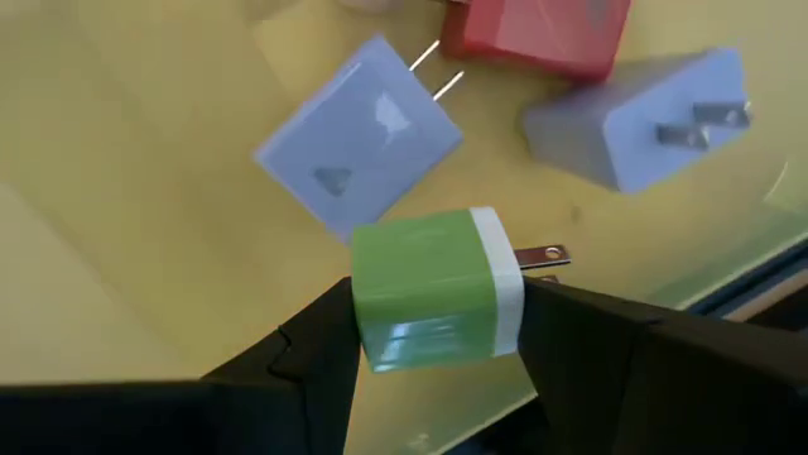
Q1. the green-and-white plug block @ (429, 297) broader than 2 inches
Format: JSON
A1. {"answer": false}

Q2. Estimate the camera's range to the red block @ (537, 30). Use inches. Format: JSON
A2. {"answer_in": 5.2}

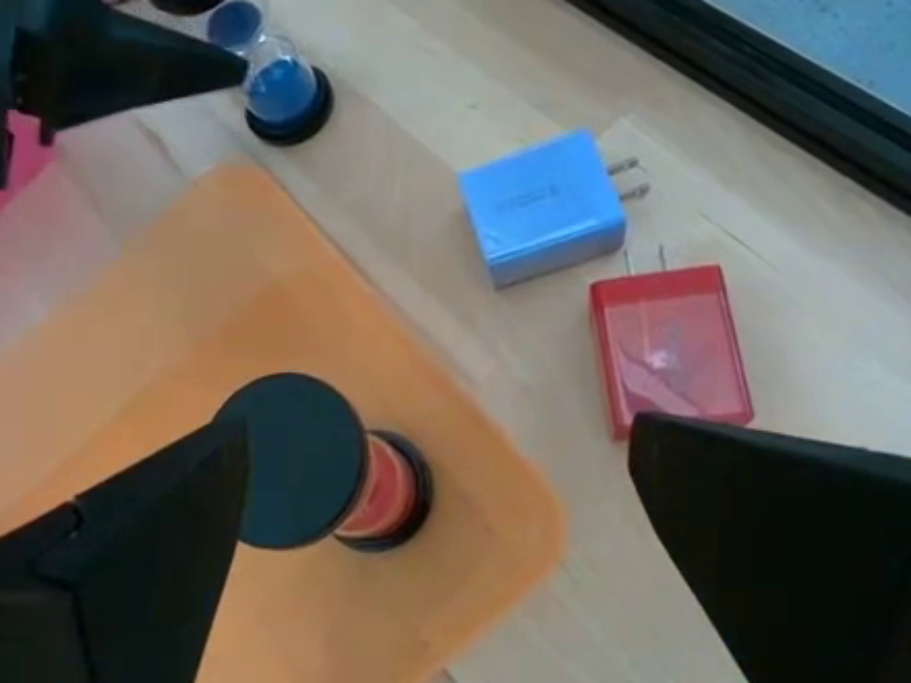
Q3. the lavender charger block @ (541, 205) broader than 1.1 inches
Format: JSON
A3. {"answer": true}

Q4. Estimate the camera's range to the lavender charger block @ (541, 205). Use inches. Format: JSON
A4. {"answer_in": 10.3}

